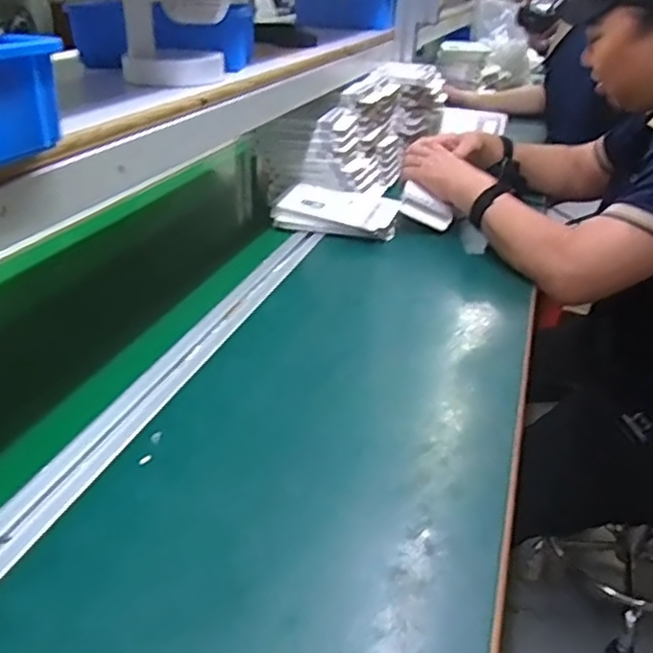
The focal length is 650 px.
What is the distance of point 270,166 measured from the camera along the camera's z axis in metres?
1.04

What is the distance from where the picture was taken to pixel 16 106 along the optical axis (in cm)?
38.2

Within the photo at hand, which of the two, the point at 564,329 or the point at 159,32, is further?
the point at 564,329

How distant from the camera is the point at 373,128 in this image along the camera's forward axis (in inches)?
42.90

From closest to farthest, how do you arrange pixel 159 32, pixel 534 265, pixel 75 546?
pixel 75 546
pixel 159 32
pixel 534 265

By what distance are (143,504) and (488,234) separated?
24.43 inches

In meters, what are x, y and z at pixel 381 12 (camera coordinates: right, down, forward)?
(0.107, -0.609, 1.254)

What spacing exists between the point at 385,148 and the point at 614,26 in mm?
404

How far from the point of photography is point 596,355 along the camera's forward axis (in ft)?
3.97

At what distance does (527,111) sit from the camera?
1.77 metres

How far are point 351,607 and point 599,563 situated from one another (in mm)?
1072

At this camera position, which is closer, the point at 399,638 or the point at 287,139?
the point at 399,638

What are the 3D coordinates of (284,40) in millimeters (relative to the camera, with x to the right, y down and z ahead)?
(-64, -440, 997)

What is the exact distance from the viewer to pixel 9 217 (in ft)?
1.35

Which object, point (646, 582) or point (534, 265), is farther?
point (646, 582)

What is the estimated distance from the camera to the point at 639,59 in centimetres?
87.9

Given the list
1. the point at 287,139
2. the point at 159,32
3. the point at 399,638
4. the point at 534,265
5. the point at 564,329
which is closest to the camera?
the point at 399,638

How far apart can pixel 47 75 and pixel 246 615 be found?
0.35m

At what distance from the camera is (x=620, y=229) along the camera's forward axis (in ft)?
2.58

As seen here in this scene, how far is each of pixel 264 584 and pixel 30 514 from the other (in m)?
0.18

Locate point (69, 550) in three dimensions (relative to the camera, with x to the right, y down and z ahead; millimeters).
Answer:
(-170, 148, 428)

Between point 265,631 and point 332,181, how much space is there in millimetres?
744

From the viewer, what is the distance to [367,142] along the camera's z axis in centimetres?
106.6
